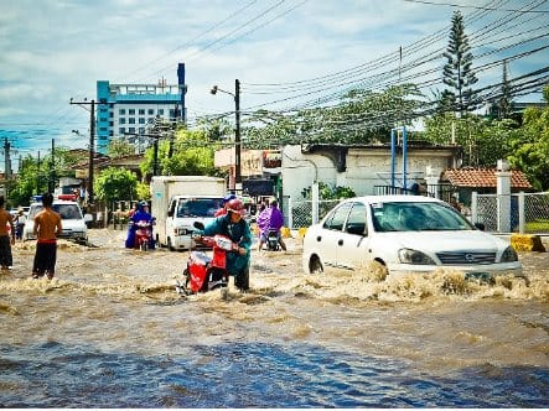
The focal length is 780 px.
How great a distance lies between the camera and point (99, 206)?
226 feet

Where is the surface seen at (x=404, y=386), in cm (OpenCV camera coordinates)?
(96, 134, 575)

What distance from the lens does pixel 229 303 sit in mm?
10423

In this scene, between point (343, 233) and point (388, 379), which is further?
point (343, 233)

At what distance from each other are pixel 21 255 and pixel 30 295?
37.9 ft

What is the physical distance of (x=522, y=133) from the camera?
62.8m

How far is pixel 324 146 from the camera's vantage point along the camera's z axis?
40945mm

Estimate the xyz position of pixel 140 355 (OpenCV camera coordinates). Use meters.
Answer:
(-1.23, 1.38, 7.15)

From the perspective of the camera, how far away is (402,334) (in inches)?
318

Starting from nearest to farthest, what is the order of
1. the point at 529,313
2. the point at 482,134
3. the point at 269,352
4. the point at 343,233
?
the point at 269,352 → the point at 529,313 → the point at 343,233 → the point at 482,134

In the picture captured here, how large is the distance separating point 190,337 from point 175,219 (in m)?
15.2

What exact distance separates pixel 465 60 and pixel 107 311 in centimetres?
7147

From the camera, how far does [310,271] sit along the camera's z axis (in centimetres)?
1272

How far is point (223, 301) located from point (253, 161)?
4433 cm

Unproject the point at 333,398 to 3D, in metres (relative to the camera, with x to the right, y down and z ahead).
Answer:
(0.41, 1.33, 5.41)

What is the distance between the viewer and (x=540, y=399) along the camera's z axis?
5279mm

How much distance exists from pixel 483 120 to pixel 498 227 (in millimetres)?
44537

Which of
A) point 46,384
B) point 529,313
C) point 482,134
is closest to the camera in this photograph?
point 46,384

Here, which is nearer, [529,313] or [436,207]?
[529,313]

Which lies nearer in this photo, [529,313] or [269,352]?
[269,352]

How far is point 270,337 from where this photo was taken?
316 inches

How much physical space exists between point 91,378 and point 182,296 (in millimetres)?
5265

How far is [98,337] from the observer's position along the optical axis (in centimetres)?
832
